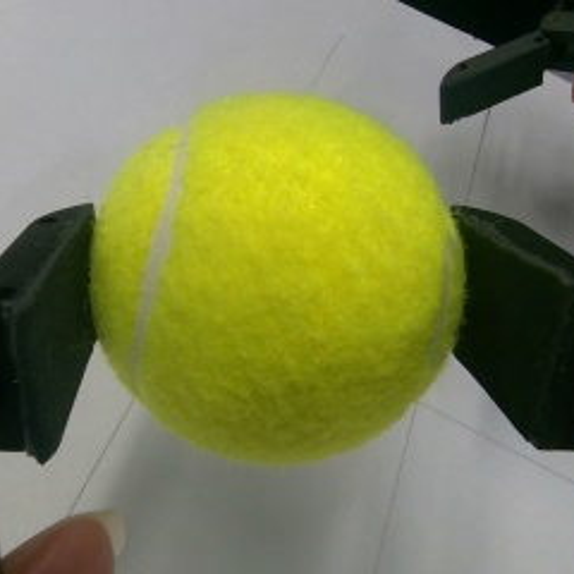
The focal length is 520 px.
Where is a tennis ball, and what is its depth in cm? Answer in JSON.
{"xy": [281, 276], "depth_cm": 7.0}
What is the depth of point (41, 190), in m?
0.20
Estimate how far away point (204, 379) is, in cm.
7.5
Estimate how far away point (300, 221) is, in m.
0.07
